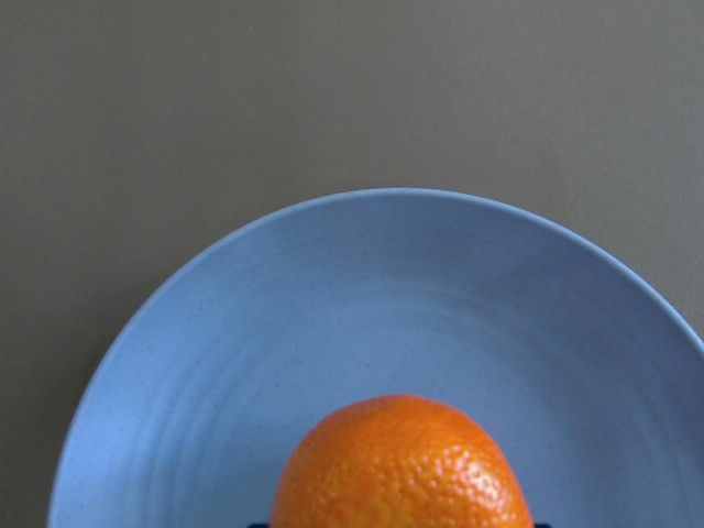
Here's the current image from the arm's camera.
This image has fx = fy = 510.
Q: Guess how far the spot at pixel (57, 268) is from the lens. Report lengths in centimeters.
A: I'd estimate 21.6 cm.
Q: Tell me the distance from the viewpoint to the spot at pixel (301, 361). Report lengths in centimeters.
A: Around 19.4 cm.
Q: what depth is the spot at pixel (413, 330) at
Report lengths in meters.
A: I'd estimate 0.192 m.
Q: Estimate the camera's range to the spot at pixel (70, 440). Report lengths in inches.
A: Estimated at 6.6 in.
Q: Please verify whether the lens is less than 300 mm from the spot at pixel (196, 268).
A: Yep.
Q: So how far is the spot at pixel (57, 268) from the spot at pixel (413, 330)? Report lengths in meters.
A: They're about 0.152 m apart.
